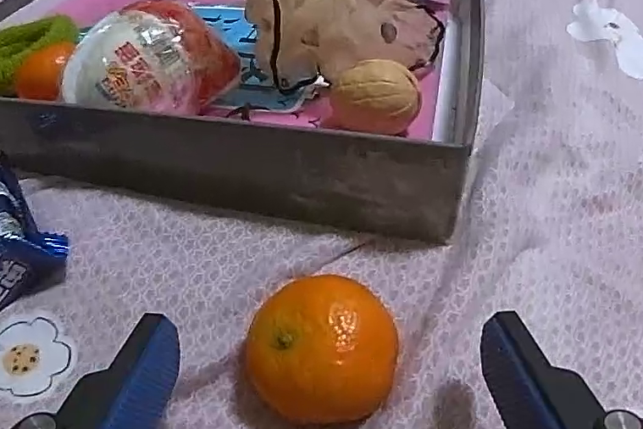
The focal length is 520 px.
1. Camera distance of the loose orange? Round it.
12cm.
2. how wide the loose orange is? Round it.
4cm.
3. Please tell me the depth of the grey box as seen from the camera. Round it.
17cm.
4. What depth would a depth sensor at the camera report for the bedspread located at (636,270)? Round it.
16cm.
